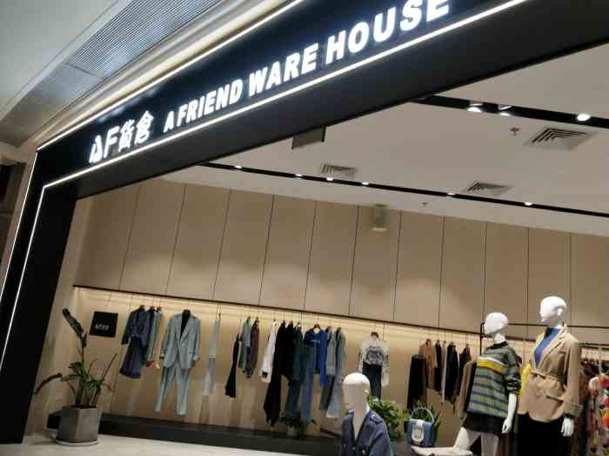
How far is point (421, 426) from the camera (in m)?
3.995
